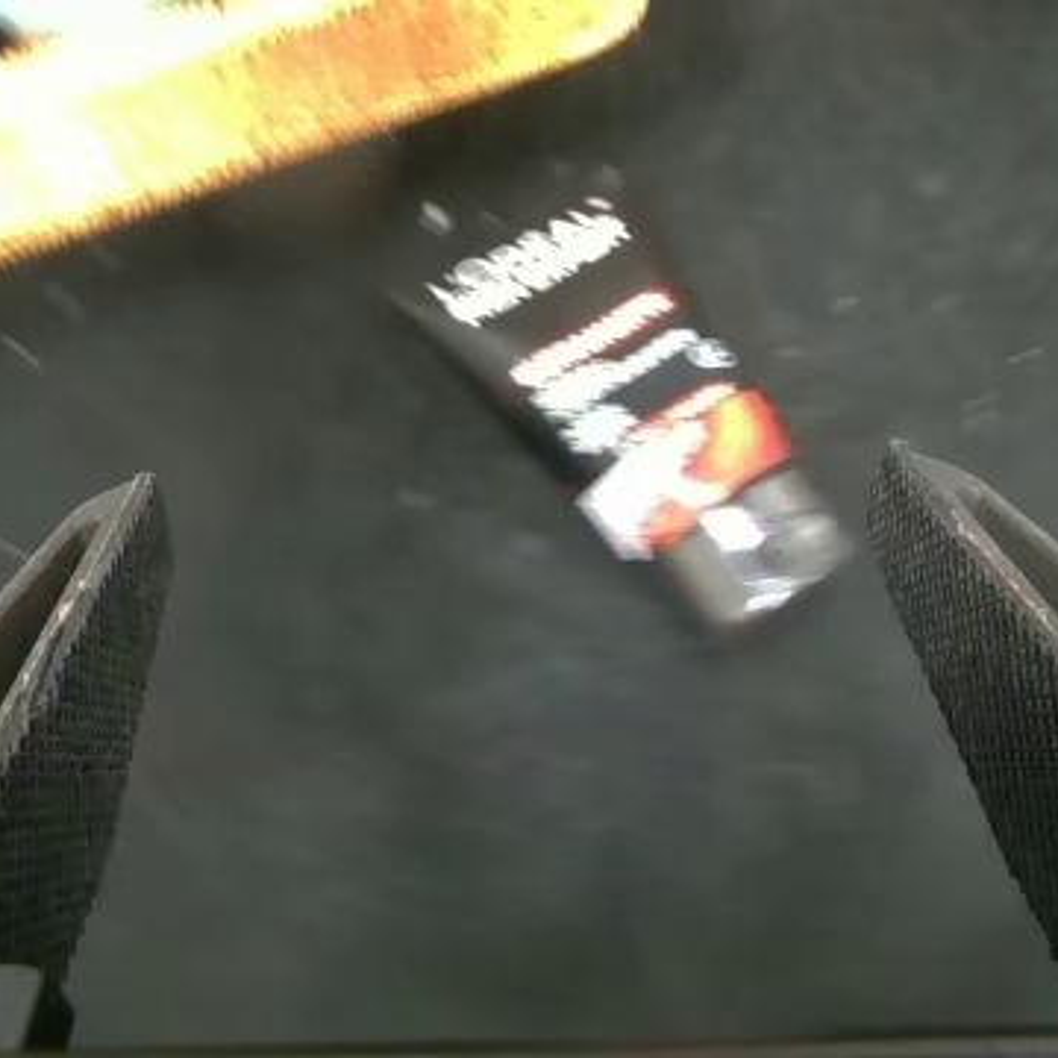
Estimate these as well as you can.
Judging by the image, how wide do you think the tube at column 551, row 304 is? 5.2 cm
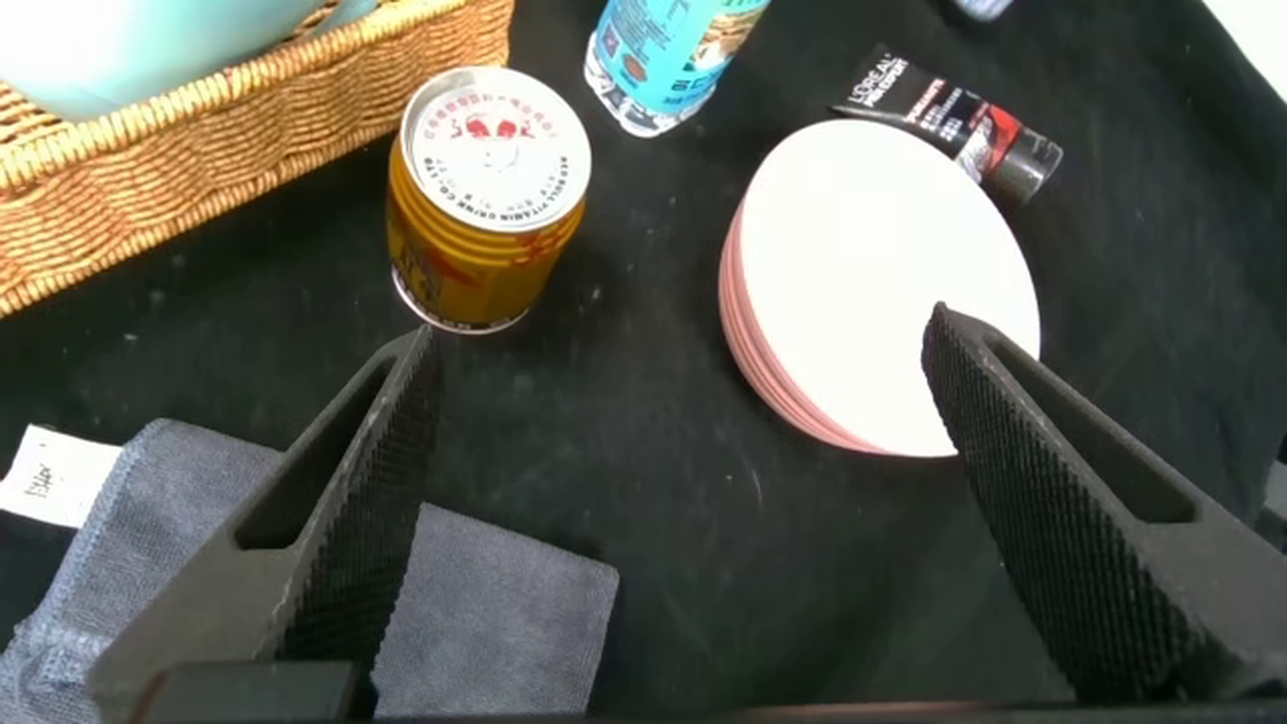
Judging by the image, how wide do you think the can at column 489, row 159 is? 6.2 cm
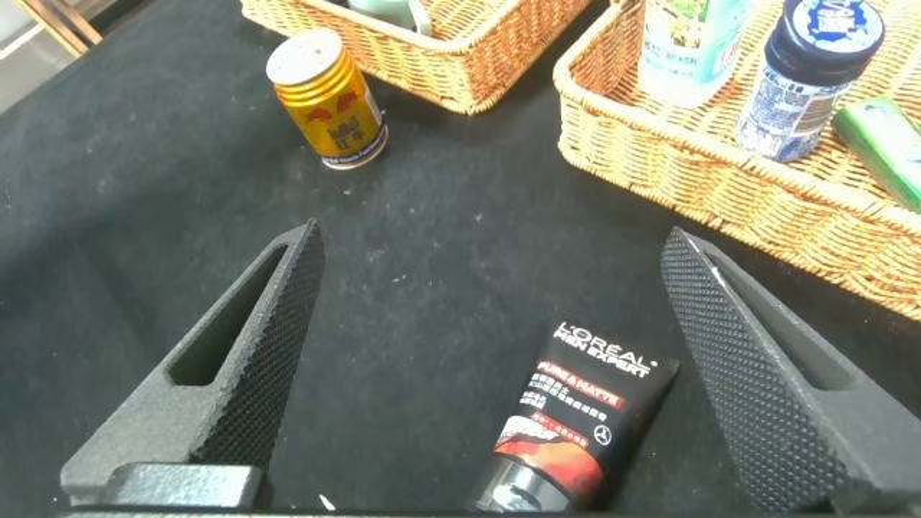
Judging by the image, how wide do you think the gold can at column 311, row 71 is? 6.2 cm
